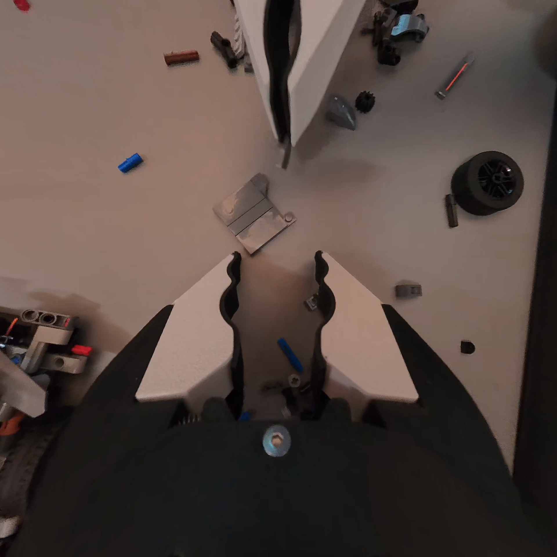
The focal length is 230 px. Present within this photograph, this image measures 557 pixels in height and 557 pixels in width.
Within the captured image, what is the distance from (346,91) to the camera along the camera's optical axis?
0.176 meters

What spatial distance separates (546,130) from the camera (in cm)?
18.5

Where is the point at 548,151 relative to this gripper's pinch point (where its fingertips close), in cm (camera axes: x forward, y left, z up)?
(3.2, -21.2, 8.4)

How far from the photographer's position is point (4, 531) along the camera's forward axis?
0.109 metres

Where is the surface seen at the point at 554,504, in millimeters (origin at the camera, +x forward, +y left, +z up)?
(139, -165, -134)

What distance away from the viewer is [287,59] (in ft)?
0.325

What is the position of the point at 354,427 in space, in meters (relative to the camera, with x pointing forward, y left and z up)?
(0.051, -0.017, -0.033)

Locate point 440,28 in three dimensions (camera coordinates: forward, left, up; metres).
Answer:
(0.188, -0.130, 0.201)

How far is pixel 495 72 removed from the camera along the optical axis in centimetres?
18.8

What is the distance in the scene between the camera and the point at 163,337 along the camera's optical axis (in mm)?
78

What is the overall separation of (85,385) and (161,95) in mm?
198

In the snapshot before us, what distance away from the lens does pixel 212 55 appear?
17.0 centimetres

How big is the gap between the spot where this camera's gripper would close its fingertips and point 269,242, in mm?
14

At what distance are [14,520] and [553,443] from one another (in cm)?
29.9

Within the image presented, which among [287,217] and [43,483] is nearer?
[43,483]

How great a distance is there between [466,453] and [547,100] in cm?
28.8

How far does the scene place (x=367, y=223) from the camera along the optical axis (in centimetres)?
16.7

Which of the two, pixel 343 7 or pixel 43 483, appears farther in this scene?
pixel 343 7

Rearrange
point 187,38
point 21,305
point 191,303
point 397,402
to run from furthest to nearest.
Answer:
point 187,38
point 21,305
point 191,303
point 397,402

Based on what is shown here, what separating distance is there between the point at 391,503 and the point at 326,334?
0.143 ft

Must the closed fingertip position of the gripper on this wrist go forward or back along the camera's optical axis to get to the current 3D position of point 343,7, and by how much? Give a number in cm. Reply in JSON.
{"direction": "back", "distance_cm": 7.8}

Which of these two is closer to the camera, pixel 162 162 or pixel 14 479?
pixel 14 479

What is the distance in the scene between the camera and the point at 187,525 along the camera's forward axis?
1.53 inches

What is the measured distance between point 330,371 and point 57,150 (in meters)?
0.214

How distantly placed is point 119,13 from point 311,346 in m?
0.272

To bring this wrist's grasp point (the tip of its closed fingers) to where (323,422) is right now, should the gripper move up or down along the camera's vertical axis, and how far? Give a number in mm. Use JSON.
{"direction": "down", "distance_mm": 48}

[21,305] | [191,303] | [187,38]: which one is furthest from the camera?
[187,38]
